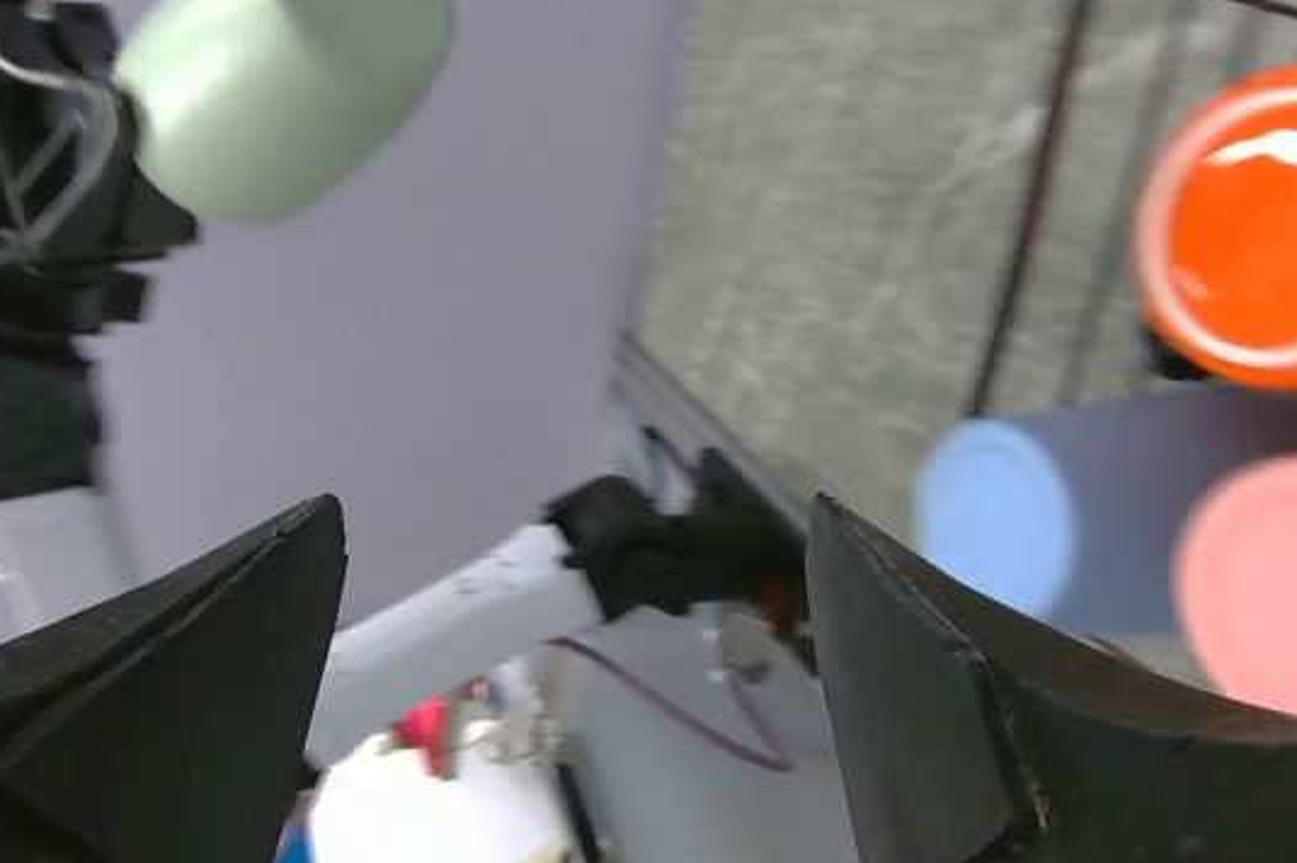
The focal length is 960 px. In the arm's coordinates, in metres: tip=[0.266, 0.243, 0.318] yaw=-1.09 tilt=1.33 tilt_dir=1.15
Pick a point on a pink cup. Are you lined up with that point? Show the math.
Pink cup: at (1269, 568)
Going straight down, the gripper lands at: (1244, 479)
Gap right in the picture ≈ 0.006 m
Gap up in the picture ≈ -0.019 m
Picture right, in the arm's axes = (cos(yaw), sin(yaw)) = (cos(-1.09), sin(-1.09)) = (0.462, -0.887)
Picture up, in the arm's axes = (-sin(yaw), cos(yaw)) = (0.887, 0.462)
Move = gap right × picture right + gap up × picture up = 0.006 × (0.462, -0.887) + (-0.019) × (0.887, 0.462) = (-0.014, -0.014) m
New position = tip + move = (0.266, 0.243) + (-0.014, -0.014) = (0.252, 0.229) m
Distance to move = √((-0.014)² + (-0.014)²) = 0.01980 m
Lined up (within 0.02 m)? 0.01980 < 0.02, so yes
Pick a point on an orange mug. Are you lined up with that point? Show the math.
Orange mug: at (1247, 243)
Going straight down, the gripper lands at: (1244, 479)
Gap right in the picture ≈ -0.029 m
Gap up in the picture ≈ 0.057 m
Picture right, in the arm's axes = (cos(yaw), sin(yaw)) = (cos(-1.09), sin(-1.09)) = (0.462, -0.887)
Picture up, in the arm's axes = (-sin(yaw), cos(yaw)) = (0.887, 0.462)
Move = gap right × picture right + gap up × picture up = -0.029 × (0.462, -0.887) + 0.057 × (0.887, 0.462) = (0.037, 0.052) m
New position = tip + move = (0.266, 0.243) + (0.037, 0.052) = (0.303, 0.295) m
Distance to move = √(0.037² + 0.052²) = 0.064 m
Lined up (within 0.02 m)? 0.064 ≥ 0.02, so no
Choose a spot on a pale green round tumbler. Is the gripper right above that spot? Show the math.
Pale green round tumbler: at (299, 42)
Going straight down, the gripper lands at: (1244, 479)
Gap right in the picture ≈ -0.112 m
Gap up in the picture ≈ 0.107 m
Picture right, in the arm's axes = (cos(yaw), sin(yaw)) = (cos(-1.09), sin(-1.09)) = (0.462, -0.887)
Picture up, in the arm's axes = (-sin(yaw), cos(yaw)) = (0.887, 0.462)
Move = gap right × picture right + gap up × picture up = -0.112 × (0.462, -0.887) + 0.107 × (0.887, 0.462) = (0.043, 0.149) m
New position = tip + move = (0.266, 0.243) + (0.043, 0.149) = (0.309, 0.392) m
Distance to move = √(0.043² + 0.149²) = 0.155 m
Lined up (within 0.02 m)? 0.155 ≥ 0.02, so no
